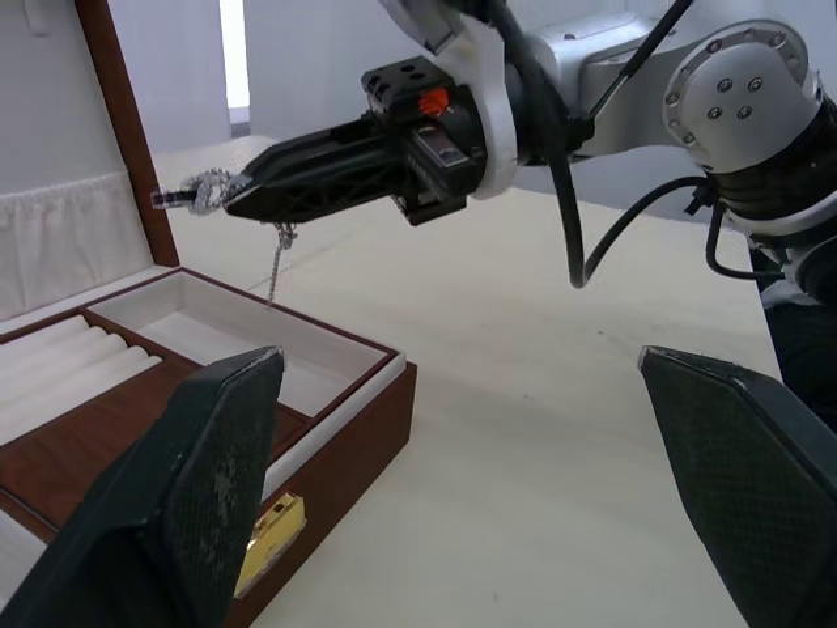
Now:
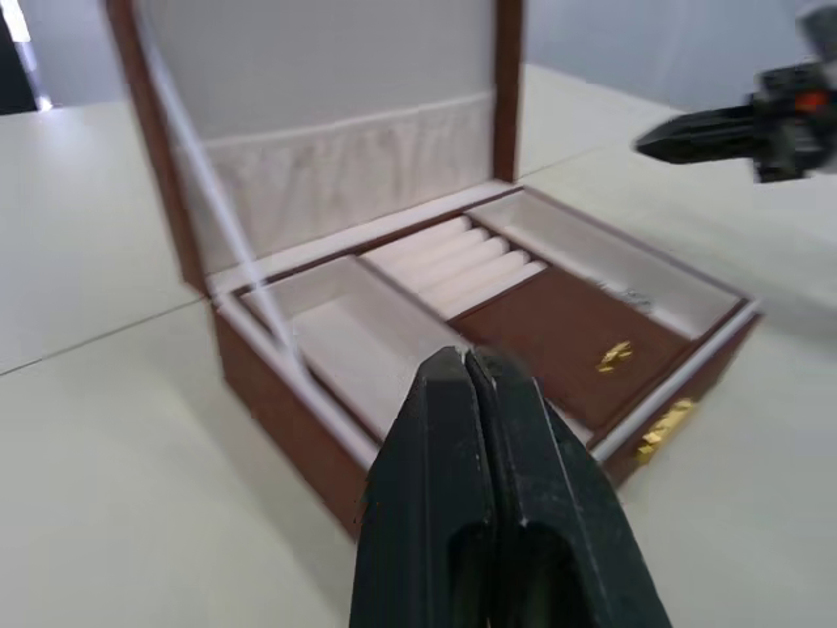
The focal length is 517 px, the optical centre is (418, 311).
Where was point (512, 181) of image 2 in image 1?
[175, 265]
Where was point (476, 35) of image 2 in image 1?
[72, 112]
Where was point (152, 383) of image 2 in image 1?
out of view
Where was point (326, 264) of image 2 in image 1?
out of view
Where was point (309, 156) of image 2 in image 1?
out of view
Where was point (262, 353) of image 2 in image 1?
out of view
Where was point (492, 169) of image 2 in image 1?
[150, 255]
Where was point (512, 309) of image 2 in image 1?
[107, 410]
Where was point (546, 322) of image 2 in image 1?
[149, 416]
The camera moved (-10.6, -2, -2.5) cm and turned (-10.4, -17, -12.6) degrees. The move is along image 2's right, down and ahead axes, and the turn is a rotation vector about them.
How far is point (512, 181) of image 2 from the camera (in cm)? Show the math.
Same point in image 1: (175, 265)
Lens distortion: small
Corrected for the turn = (175, 265) rotated by (10.4, 17, 12.6) degrees = (362, 142)
Parallax in x = 362 − 512 = -150 px
Pixels from centre = 362 − 418 = -56 px
Depth = (focal length × move right − pixels from centre × move ahead) ÷ parallax = (517 × (-10.6) − (-56) × (-2.5)) ÷ (-150) = (-5480.2 − 140) ÷ (-150) = -5620.2 ÷ (-150) = 37.5 cm
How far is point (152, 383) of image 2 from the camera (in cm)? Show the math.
Same point in image 1: out of view, so can't triangulate
Depth ≈ 26.9 cm
